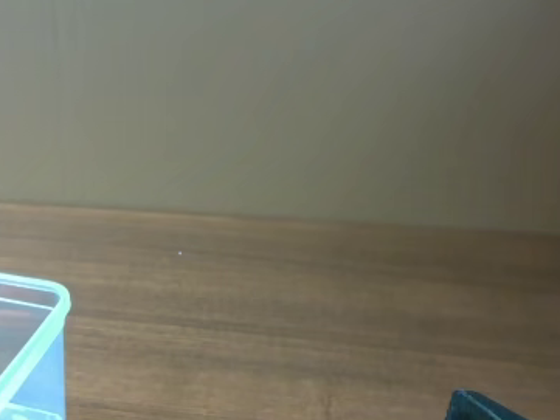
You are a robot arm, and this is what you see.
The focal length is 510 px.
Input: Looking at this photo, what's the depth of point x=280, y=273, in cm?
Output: Point x=280, y=273 sits about 52 cm away.
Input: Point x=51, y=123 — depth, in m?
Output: The camera is 0.57 m from point x=51, y=123.
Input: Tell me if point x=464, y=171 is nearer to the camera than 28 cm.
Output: No.
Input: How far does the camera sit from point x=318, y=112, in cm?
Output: Somewhere near 59 cm.
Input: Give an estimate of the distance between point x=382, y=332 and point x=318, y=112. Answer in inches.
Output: That's roughly 10 in.
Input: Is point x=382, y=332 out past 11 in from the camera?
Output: Yes.
